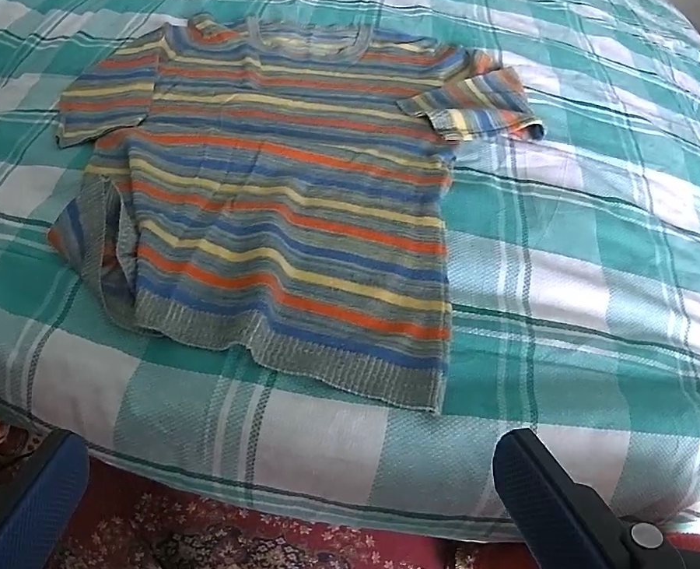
Question: Say which is nearer to the lens: the spot at (215, 195) or the spot at (365, 565).
A: the spot at (365, 565)
B: the spot at (215, 195)
Answer: B

Question: What's the as-the-crow-flies distance from the spot at (159, 117) to the spot at (365, 565)?
A: 68.5 cm
B: 119.7 cm
C: 39.2 cm
D: 22.5 cm
Answer: A

Question: Distance of the spot at (238, 101) relative to the spot at (238, 271)?
A: 61.4 cm
B: 39.0 cm
C: 24.8 cm
Answer: C

Question: Estimate how far from the lens the spot at (238, 271) is.
A: 130.1 cm
B: 34.5 cm
C: 53.7 cm
D: 83.6 cm
Answer: B

